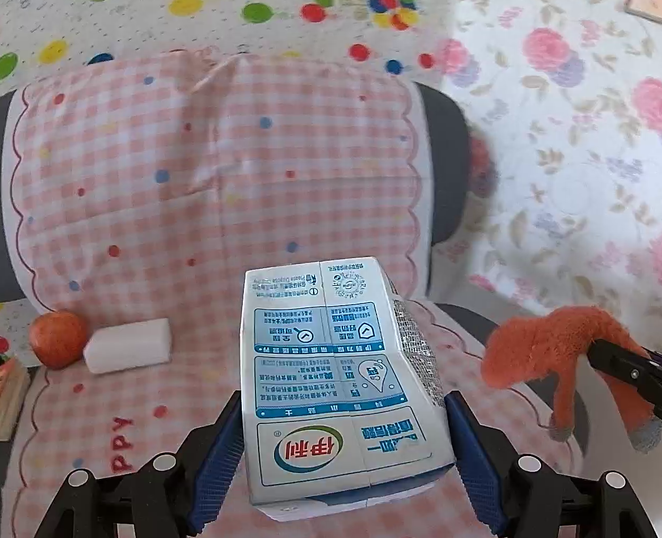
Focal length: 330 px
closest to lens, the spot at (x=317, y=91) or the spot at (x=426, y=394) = the spot at (x=426, y=394)
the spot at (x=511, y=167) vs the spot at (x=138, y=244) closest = the spot at (x=138, y=244)
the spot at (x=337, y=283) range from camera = 145 millimetres
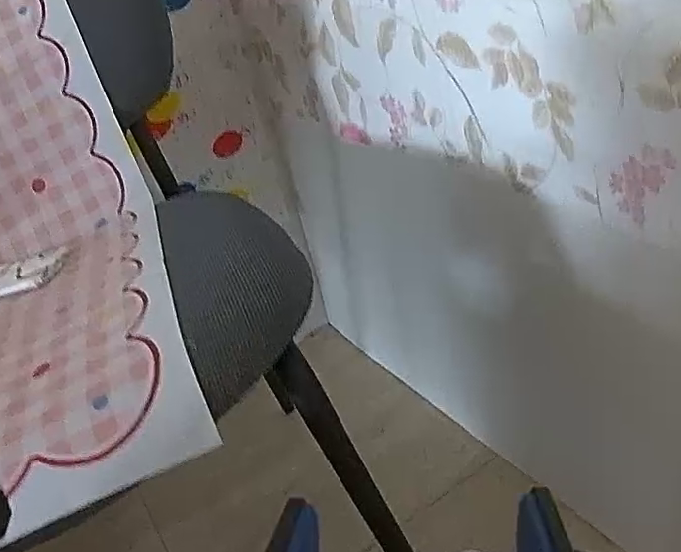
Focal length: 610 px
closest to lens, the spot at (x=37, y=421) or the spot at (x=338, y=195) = the spot at (x=37, y=421)
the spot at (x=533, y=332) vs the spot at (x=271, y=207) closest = the spot at (x=533, y=332)
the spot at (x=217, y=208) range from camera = 503 millimetres
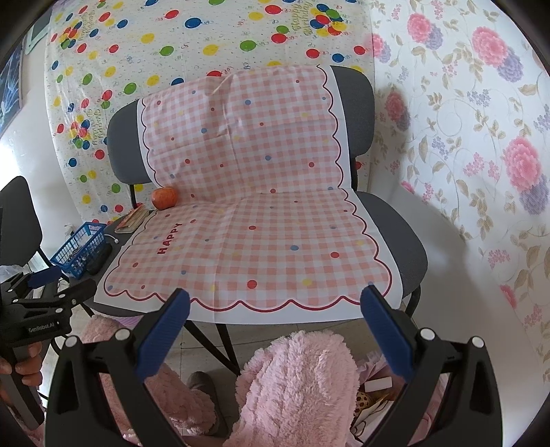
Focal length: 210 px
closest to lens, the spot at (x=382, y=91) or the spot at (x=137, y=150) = the spot at (x=137, y=150)
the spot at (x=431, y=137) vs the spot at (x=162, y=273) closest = the spot at (x=162, y=273)
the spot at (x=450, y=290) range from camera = 459 millimetres
